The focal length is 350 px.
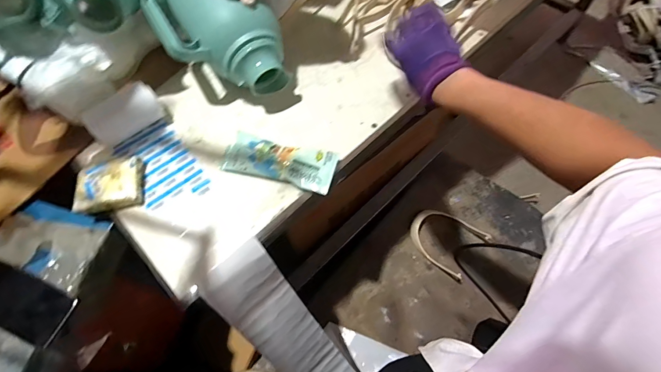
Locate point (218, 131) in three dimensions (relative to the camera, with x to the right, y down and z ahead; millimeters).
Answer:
(-201, -97, 622)

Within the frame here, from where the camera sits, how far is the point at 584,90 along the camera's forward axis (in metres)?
1.405

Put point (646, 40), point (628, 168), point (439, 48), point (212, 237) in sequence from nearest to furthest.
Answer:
point (628, 168)
point (439, 48)
point (212, 237)
point (646, 40)

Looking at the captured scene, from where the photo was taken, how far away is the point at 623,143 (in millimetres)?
360

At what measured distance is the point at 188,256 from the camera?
52.1cm

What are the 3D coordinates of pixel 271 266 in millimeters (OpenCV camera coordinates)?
(-94, 128, 545)

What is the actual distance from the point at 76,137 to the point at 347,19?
57.3 centimetres

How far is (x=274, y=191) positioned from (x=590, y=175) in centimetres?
42.4

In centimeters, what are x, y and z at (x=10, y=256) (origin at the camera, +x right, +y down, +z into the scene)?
(-49.6, 11.0, 53.3)

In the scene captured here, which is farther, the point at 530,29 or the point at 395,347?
the point at 530,29

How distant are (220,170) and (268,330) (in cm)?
28.7

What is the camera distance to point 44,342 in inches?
19.21

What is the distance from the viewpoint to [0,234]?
22.02 inches

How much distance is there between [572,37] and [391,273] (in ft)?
4.541

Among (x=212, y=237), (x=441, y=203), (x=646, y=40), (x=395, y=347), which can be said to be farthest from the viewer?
(x=646, y=40)

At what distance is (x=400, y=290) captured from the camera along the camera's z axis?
0.948 m

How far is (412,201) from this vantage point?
106.6 cm

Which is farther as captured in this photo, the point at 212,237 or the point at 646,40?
the point at 646,40

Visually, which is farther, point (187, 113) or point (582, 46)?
point (582, 46)

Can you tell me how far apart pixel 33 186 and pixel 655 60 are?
2033 mm

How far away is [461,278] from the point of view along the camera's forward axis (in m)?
0.927

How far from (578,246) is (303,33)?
25.76 inches

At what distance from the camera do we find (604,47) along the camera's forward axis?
1.483 m
